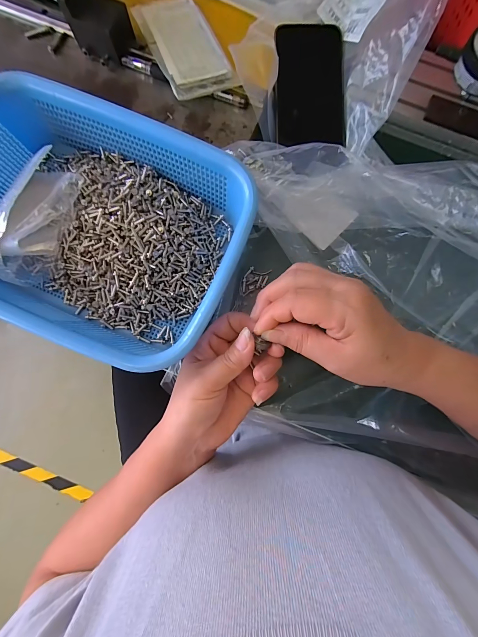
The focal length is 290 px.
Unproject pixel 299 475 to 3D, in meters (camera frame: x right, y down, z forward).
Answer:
(0.048, 0.125, 0.230)

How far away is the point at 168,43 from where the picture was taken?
0.322 m

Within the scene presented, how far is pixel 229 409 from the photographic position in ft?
0.856

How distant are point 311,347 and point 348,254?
5.05 inches

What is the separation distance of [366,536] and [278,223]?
259 mm

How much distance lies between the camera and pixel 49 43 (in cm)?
33.5

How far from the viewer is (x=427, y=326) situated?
0.291m

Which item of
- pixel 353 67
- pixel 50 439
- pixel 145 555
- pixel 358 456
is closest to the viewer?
pixel 145 555

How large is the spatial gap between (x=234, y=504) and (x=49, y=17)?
1.771ft

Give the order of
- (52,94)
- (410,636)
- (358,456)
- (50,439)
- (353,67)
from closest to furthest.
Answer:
1. (410,636)
2. (358,456)
3. (52,94)
4. (353,67)
5. (50,439)

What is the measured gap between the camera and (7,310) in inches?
9.44

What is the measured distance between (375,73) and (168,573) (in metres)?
0.468

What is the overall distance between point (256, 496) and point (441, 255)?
0.300 meters

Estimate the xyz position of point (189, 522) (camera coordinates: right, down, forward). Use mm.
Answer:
(-35, 144, 204)

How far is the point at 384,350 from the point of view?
0.202 meters

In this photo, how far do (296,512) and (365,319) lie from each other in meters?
0.140

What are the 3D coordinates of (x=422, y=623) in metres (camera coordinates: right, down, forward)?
(0.086, 0.143, 0.135)

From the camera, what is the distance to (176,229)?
0.289 meters

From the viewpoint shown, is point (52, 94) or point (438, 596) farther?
point (52, 94)

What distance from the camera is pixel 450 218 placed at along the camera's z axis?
0.847 ft

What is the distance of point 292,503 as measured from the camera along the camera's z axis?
204 mm

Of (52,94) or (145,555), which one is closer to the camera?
(145,555)

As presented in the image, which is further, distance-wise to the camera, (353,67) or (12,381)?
(12,381)
